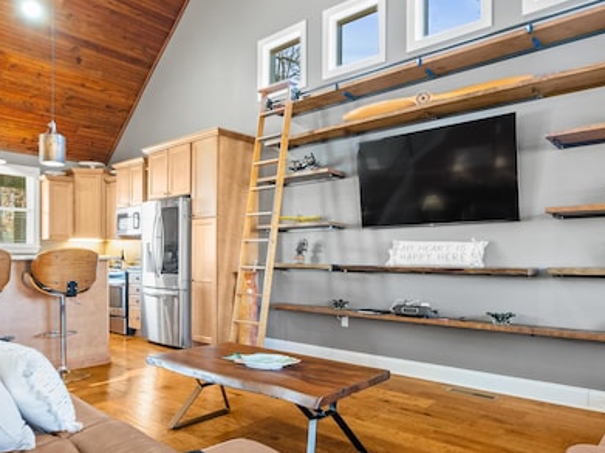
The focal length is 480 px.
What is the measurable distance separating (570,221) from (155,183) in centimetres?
462

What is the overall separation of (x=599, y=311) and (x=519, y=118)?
1.50 metres

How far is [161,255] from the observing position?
559cm

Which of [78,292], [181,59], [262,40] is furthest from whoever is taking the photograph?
[181,59]

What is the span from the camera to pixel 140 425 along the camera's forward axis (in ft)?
9.18

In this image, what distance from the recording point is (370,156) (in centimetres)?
434

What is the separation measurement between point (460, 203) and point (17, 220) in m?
6.65

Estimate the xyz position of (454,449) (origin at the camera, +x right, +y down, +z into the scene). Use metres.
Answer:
(0.81, 1.19, 2.48)

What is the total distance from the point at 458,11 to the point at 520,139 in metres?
1.26

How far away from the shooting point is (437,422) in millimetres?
2878

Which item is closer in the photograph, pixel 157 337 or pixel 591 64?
pixel 591 64

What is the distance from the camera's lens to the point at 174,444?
2523 mm

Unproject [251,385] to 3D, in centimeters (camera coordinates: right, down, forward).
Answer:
(-24, 74, 218)

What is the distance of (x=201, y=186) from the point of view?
538 cm

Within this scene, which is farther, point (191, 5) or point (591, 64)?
point (191, 5)

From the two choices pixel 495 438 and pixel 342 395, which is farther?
pixel 495 438

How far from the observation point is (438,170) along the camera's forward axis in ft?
12.9

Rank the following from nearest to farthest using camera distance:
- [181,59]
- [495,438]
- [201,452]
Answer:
[201,452] < [495,438] < [181,59]

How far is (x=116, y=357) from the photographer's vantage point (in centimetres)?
472

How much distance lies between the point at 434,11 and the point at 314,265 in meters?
2.42

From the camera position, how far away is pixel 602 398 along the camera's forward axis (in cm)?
312

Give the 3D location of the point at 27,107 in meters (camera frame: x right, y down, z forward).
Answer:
(-3.78, -1.61, 6.76)

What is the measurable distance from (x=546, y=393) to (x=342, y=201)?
2367 millimetres
